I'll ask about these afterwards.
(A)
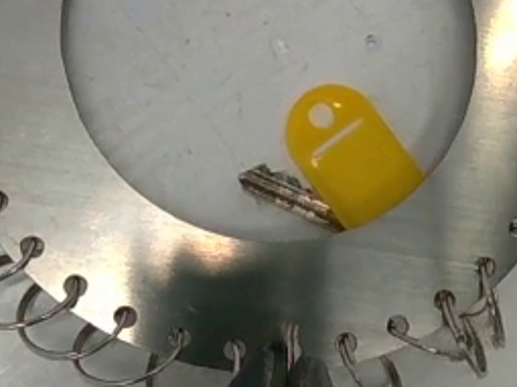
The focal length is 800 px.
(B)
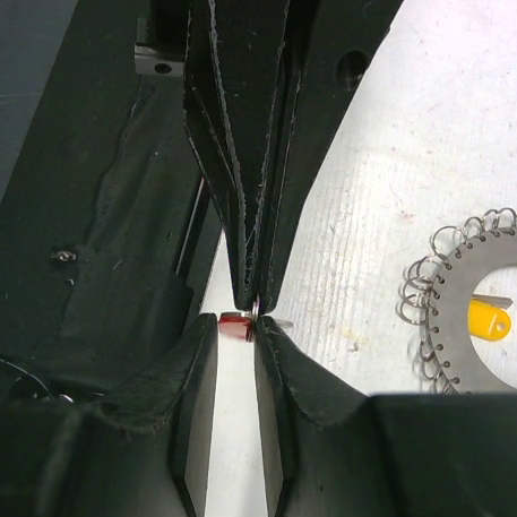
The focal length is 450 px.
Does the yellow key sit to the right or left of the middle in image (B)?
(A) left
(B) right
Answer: (B)
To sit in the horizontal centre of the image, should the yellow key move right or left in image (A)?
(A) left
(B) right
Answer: (A)
